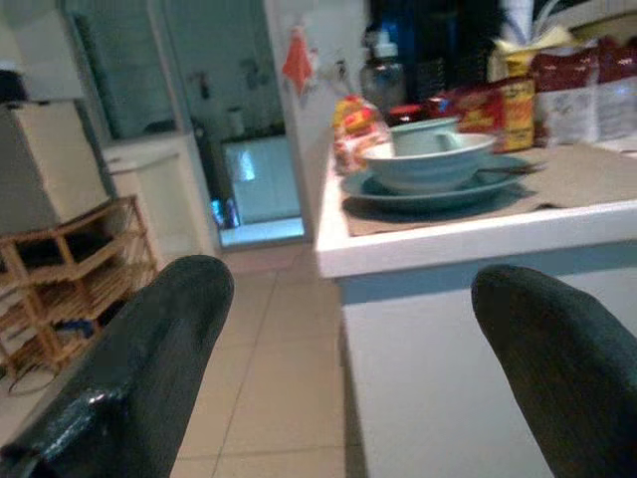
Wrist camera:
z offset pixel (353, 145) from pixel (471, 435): 200 mm.
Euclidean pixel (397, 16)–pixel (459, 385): 759 mm.
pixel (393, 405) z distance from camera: 510 mm.
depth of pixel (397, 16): 867 mm.
